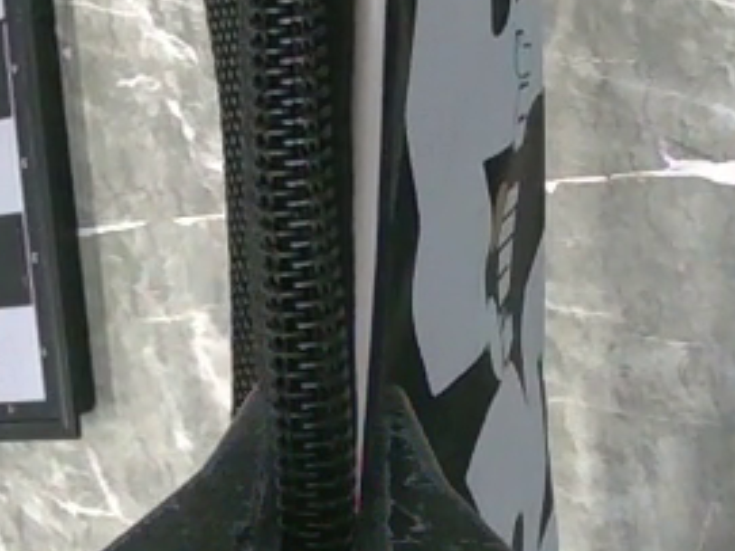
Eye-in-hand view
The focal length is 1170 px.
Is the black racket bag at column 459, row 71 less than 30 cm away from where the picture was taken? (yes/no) Yes
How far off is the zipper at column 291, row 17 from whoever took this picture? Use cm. Approximately 9.3 cm
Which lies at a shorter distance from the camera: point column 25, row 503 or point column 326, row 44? Point column 326, row 44
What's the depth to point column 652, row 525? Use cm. Approximately 35.6 cm
